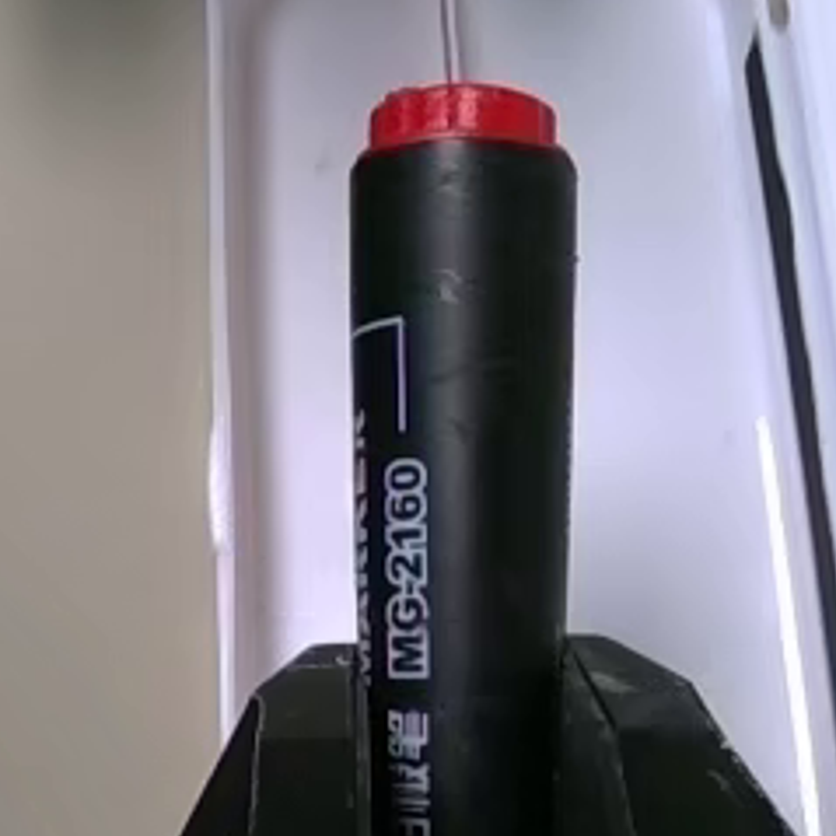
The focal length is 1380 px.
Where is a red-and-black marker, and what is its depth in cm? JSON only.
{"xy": [466, 173], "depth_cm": 10.5}
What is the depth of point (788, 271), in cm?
20.0
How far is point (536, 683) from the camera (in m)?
0.111
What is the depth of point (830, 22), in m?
0.202
